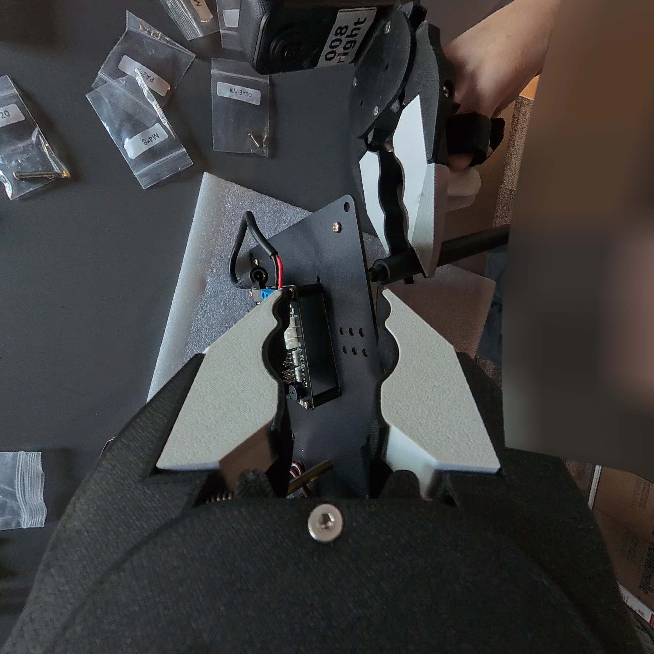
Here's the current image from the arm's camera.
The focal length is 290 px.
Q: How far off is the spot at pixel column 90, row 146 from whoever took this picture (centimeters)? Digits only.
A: 19.9
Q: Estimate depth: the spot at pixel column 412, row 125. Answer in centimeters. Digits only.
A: 16.8
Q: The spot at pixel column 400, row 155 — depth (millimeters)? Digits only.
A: 178
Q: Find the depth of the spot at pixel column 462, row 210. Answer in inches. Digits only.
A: 10.7
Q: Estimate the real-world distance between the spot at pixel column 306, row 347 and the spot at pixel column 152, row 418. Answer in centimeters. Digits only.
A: 9.2
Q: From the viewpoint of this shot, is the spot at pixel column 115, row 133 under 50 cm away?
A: Yes
